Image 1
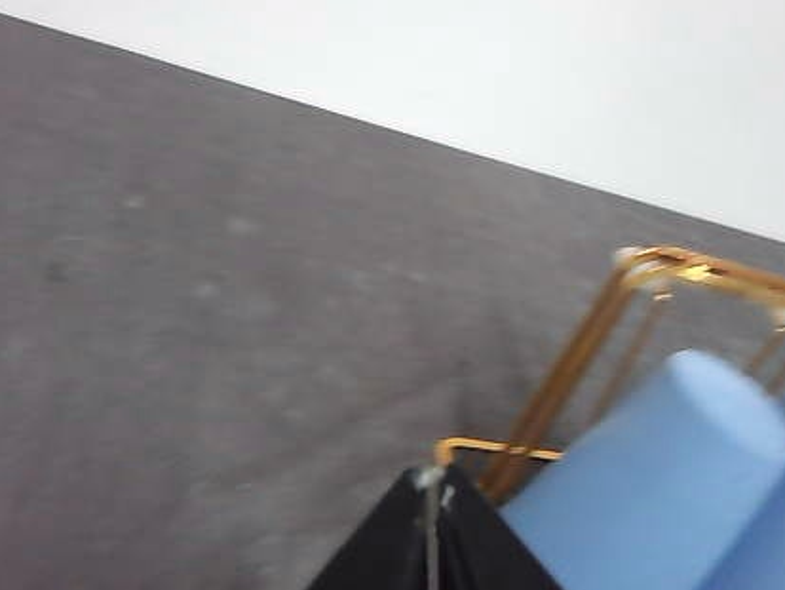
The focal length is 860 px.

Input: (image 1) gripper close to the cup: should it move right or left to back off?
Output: left
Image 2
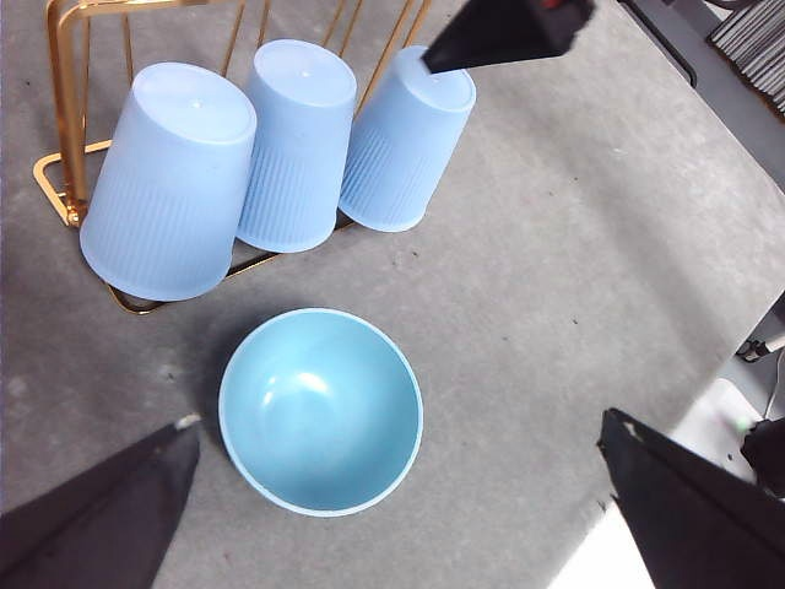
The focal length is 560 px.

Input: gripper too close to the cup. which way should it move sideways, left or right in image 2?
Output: right
